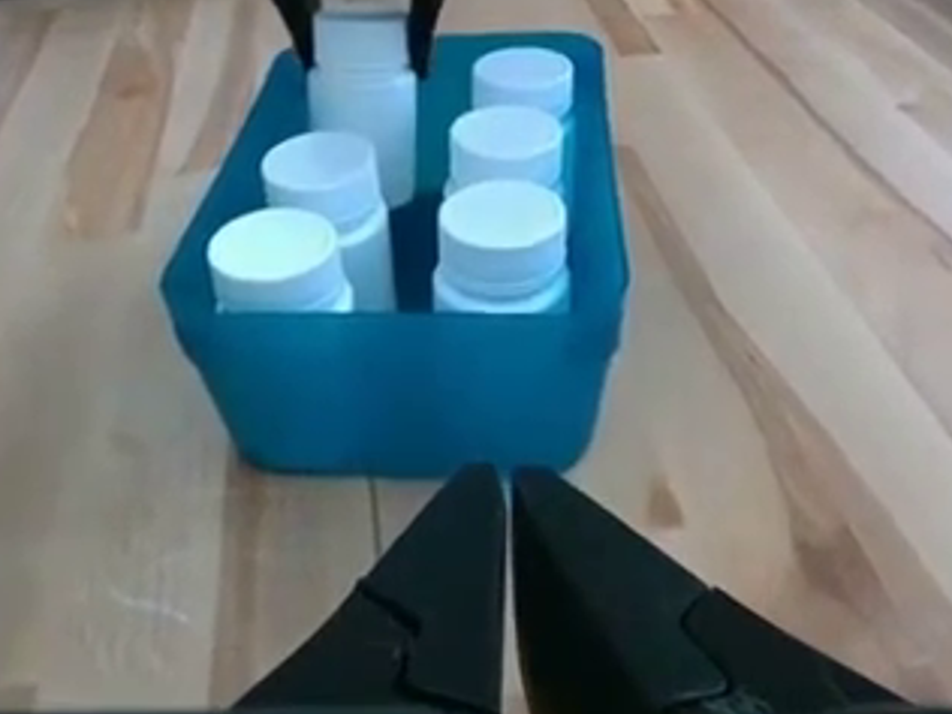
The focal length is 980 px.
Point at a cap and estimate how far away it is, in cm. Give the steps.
Position in the image: (272, 248)
Edge pixels: (209, 259), (338, 259)
Size in the image = 338 - 209 = 129 px
Actual size ≈ 3.5 cm
Depth = focal length · actual size / size in the image = 980 · 3.5 / 129 = 26.6 cm
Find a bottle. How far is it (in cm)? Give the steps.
Position in the image: (501, 275)
Edge pixels: (441, 247), (564, 247)
Size in the image = 564 - 441 = 123 px
Actual size ≈ 3.3 cm
Depth = focal length · actual size / size in the image = 980 · 3.3 / 123 = 26.3 cm
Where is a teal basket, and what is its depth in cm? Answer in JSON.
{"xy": [408, 396], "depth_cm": 26.7}
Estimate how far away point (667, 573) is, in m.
0.077
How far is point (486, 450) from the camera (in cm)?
28.3
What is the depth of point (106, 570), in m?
0.276
